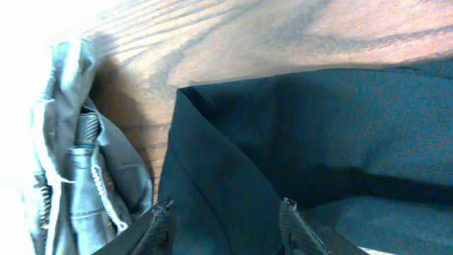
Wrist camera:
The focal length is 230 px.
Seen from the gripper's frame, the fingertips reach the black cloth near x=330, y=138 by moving 6.4 centimetres right, 0.4 centimetres up and 5.4 centimetres forward.
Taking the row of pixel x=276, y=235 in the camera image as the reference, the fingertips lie above it.
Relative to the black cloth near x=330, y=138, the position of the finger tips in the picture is lower.
